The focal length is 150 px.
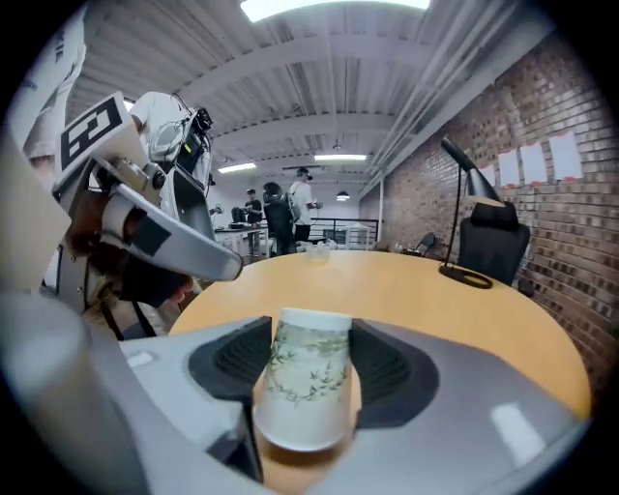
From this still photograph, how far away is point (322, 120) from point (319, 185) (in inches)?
109.11

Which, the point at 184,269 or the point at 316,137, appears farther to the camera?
the point at 316,137

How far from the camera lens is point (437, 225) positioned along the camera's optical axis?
5.867 feet

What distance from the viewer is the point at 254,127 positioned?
8.397 ft

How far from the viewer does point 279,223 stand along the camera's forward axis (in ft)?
4.59

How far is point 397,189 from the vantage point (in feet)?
10.97

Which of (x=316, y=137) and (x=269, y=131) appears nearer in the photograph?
(x=269, y=131)

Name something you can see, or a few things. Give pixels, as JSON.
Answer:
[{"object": "white paper cup", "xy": [304, 384]}]

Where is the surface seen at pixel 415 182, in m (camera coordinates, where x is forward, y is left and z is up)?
(2.426, -2.103, 1.262)

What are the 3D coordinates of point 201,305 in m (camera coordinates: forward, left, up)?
(0.257, 0.233, -0.129)

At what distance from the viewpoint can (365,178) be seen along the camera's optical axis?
482.0 cm

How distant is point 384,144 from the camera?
102.33 inches

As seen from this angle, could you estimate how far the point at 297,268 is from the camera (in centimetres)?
53.0

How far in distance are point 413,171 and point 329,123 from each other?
1.96 meters

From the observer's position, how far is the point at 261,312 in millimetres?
260

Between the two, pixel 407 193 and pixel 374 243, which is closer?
pixel 407 193

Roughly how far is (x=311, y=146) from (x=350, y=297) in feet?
14.46

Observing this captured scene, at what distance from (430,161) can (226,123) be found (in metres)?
4.03
